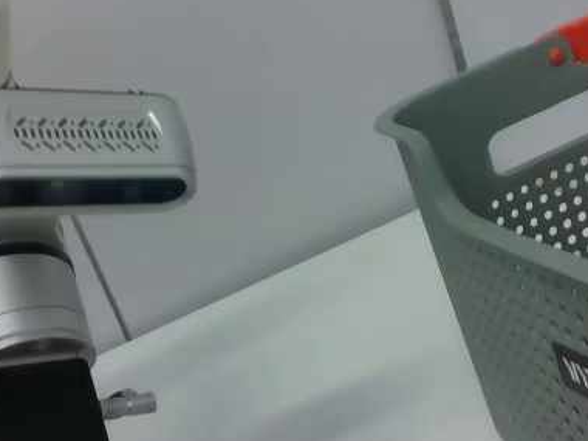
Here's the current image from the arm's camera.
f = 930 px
Q: Under 0.7 m from the camera, point x=169, y=265?
A: no
Q: Measure point x=119, y=246 to point x=150, y=274, straight line.
A: 0.04 m
Q: Quick one: depth of point x=302, y=256?
A: 0.92 m
Q: Of point x=424, y=273 and point x=47, y=375, which lies nearer to the camera?
A: point x=47, y=375
